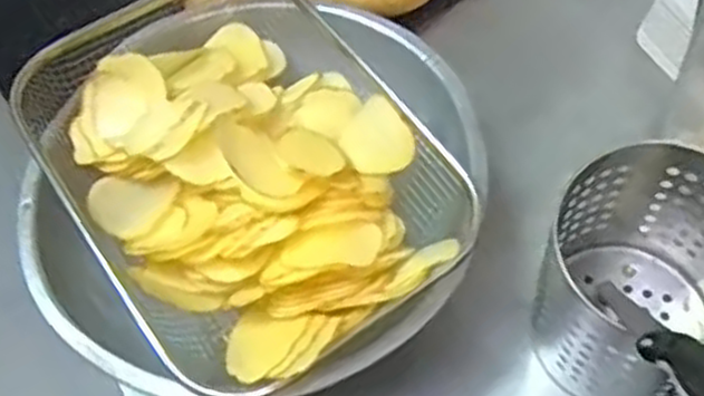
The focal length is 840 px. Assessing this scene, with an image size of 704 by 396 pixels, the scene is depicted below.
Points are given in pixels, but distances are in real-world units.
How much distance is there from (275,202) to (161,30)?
18.3cm

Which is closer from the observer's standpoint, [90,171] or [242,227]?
[242,227]

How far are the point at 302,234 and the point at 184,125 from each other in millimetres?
102

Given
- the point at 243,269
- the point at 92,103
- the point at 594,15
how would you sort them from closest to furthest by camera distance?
the point at 243,269 < the point at 92,103 < the point at 594,15

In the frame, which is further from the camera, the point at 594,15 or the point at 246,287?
the point at 594,15

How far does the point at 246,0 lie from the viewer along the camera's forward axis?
0.613m

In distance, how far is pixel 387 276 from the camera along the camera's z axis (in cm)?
49.4

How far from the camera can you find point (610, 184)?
1.654ft

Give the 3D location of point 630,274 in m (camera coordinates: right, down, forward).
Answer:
(0.189, 0.052, 0.572)

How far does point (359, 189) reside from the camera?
0.523m

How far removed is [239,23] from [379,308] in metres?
0.255

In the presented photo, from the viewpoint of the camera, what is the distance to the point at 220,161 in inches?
20.11

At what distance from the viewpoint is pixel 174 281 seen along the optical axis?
0.509 metres

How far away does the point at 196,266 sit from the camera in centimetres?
50.6

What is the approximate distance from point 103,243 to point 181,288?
2.43 inches

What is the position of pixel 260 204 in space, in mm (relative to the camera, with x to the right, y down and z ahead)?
(-55, 4, 502)

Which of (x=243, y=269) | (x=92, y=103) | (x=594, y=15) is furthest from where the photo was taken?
(x=594, y=15)

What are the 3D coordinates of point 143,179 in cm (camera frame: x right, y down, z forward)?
(-13.6, -1.2, 54.6)

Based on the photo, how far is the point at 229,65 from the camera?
1.865 feet

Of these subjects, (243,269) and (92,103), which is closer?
(243,269)

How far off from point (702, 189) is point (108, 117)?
0.371 meters

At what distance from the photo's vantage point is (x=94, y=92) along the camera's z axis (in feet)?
1.802

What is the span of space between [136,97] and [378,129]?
15.9cm
